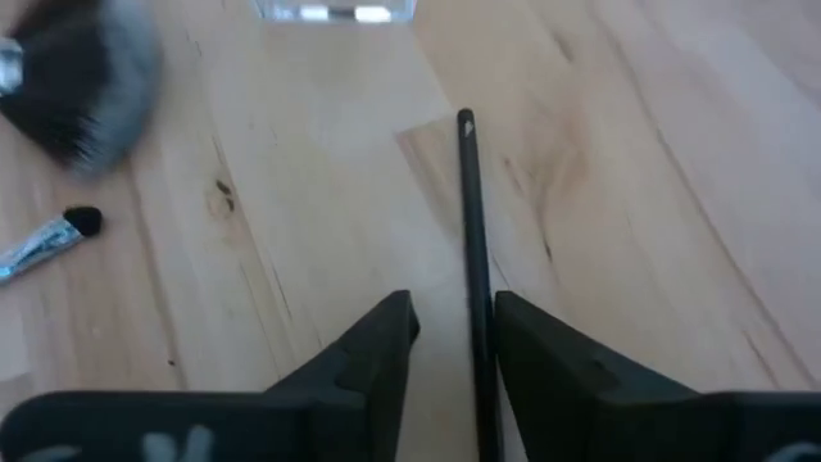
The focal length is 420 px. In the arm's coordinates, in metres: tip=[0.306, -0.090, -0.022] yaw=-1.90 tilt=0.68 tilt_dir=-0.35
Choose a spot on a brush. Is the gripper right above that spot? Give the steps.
Brush: at (81, 44)
Spot straight below the gripper: (452, 302)
Offset right in the picture ≈ -0.107 m
Offset up in the picture ≈ 0.071 m
Picture right, in the arm's axes = (cos(yaw), sin(yaw)) = (cos(-1.90), sin(-1.90)) = (-0.323, -0.946)
Picture up, in the arm's axes = (-sin(yaw), cos(yaw)) = (0.946, -0.323)
Move = offset right × picture right + offset up × picture up = -0.107 × (-0.323, -0.946) + 0.071 × (0.946, -0.323) = (0.102, 0.078) m
New position = tip + move = (0.306, -0.090) + (0.102, 0.078) = (0.408, -0.012) m
Length of the move = √(0.102² + 0.078²) = 0.128 m
Lined up (within 0.02 m)? 0.128 ≥ 0.02, so no
